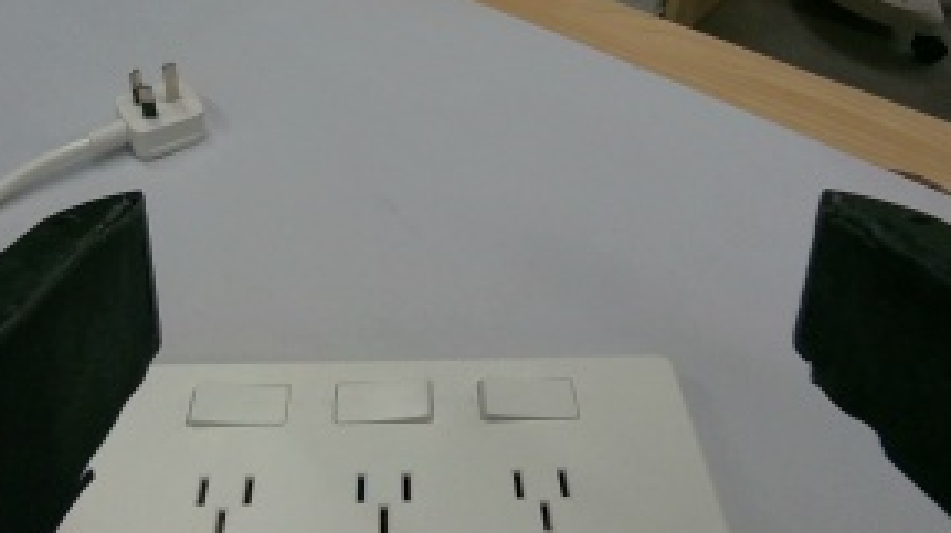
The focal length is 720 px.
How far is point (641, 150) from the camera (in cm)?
34.7
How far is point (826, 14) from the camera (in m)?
1.647
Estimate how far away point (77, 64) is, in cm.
40.0
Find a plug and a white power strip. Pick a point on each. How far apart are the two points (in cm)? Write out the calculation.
Plug: pixel (164, 117), depth: about 33.8 cm
White power strip: pixel (505, 461), depth: about 20.4 cm
Gap in the image plane: about 17.9 cm
Depth gap = 33.8 - 20.4 = 13.4 cm
Total distance = sqrt(gap in the image plane^2 + depth gap^2) = sqrt(17.9^2 + 13.4^2) = 22.4 cm
